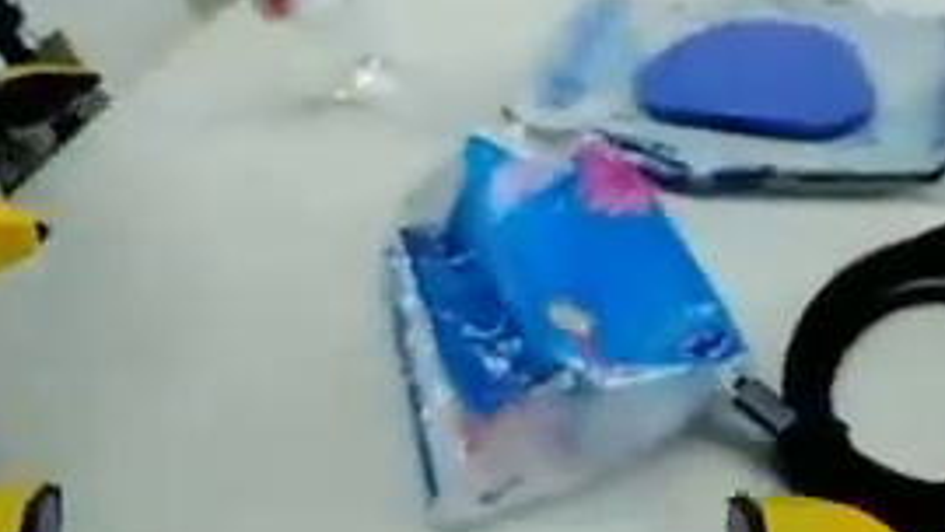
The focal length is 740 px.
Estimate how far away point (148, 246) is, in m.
0.42
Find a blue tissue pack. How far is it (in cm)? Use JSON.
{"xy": [565, 337], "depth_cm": 19.1}
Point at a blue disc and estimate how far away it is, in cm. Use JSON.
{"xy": [792, 82], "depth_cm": 26.8}
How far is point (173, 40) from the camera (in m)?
2.13
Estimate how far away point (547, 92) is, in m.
0.34
